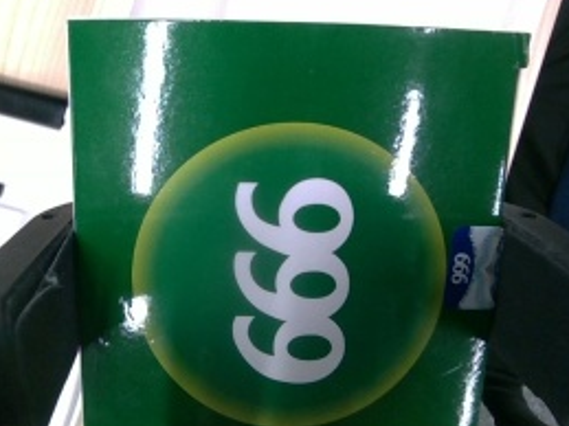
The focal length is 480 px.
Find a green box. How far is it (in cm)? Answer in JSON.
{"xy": [293, 146], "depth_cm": 7.9}
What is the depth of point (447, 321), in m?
0.085
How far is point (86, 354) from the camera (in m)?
0.087
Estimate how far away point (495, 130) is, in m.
0.080
